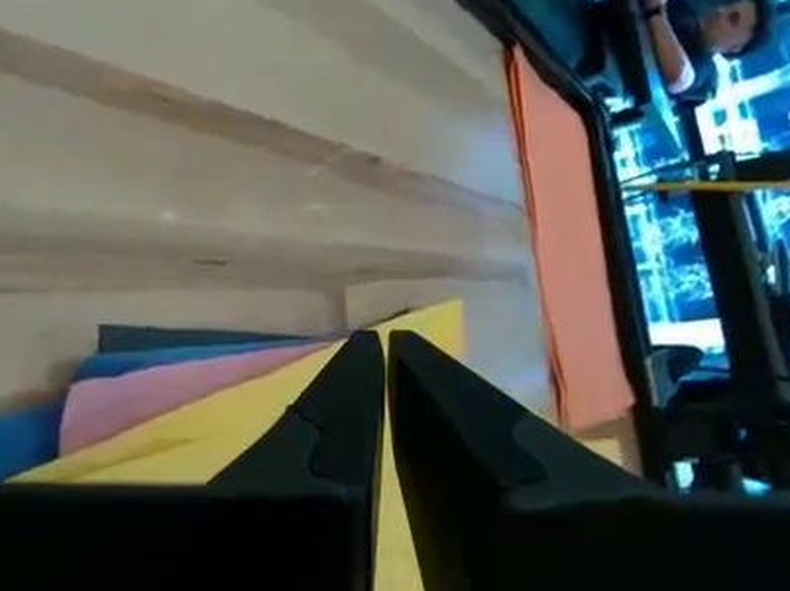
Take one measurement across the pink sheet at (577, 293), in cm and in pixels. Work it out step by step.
Actual size ≈ 32.8 cm
Edge pixels: (542, 83), (599, 423)
Apparent size = sqrt((599 - 542)^2 + (423 - 83)^2) = 345 px
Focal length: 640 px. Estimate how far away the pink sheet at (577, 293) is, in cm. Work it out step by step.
Depth = focal length * actual size / apparent size = 640 * 32.8 / 345 = 60.8 cm
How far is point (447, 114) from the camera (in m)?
0.410
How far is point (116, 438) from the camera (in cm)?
15.9
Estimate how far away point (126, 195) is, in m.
0.181
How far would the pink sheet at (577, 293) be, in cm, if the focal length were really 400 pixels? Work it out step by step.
Depth = focal length * actual size / apparent size = 400 * 32.8 / 345 = 38.0 cm
